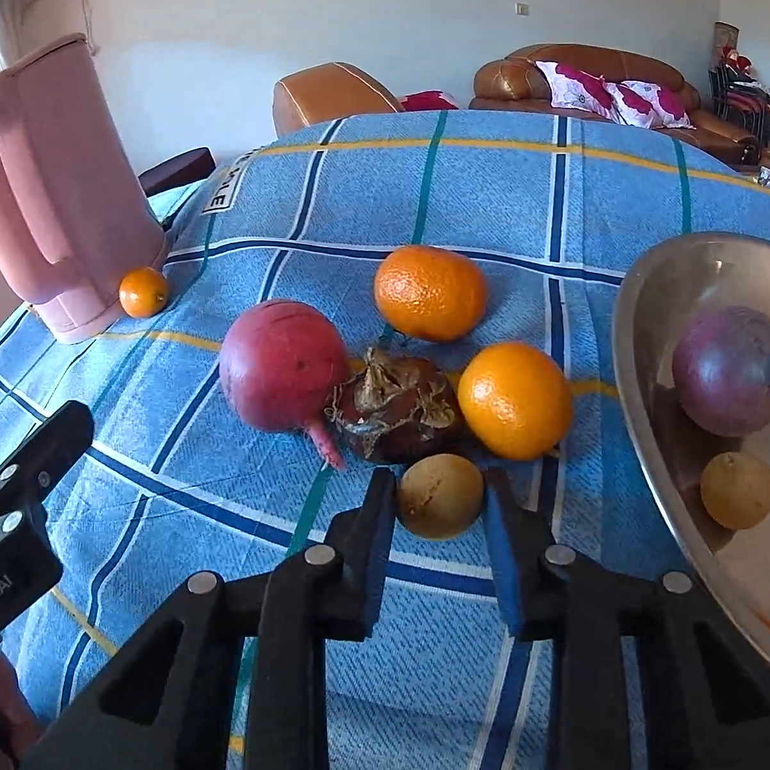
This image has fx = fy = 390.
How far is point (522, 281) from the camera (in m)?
0.19
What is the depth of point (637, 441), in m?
0.10
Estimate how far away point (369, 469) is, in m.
0.14
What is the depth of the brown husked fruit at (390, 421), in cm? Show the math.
Real size ≈ 4.1 cm
Edge pixels: (362, 457), (436, 366)
Apparent size = √((436 - 362)² + (457 - 366)²) = 117 px
Depth = focal length × real size / apparent size = 390 × 4.1 / 117 = 13.7 cm
